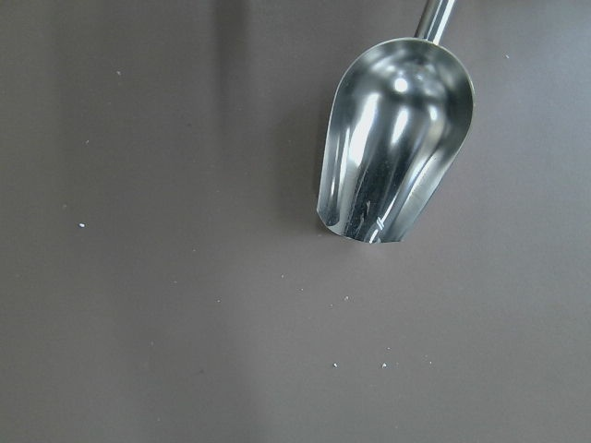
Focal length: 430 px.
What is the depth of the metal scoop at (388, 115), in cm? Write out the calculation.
Actual span ≈ 9.7 cm
Opposite edges: (333, 102), (467, 135)
Span in the image = √((467 - 333)² + (135 - 102)²) = 138 px
Depth = focal length · actual span / span in the image = 430 · 9.7 / 138 = 30.2 cm
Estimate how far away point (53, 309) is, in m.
0.331
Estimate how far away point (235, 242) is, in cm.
33.4
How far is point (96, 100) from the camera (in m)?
0.323
